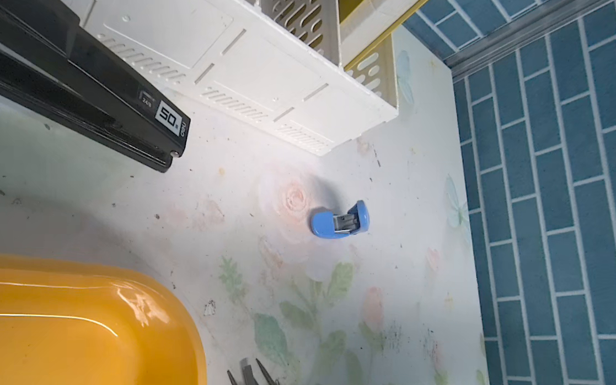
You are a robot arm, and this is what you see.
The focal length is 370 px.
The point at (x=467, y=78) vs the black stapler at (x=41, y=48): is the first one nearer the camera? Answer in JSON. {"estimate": false}
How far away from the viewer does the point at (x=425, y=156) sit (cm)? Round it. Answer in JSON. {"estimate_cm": 63}
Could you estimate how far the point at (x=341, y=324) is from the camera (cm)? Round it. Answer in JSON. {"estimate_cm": 37}
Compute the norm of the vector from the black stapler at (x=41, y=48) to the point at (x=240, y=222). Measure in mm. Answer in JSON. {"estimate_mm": 174}
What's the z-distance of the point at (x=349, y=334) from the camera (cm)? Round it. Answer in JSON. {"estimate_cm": 38}
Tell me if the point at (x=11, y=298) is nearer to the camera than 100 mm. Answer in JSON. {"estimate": false}
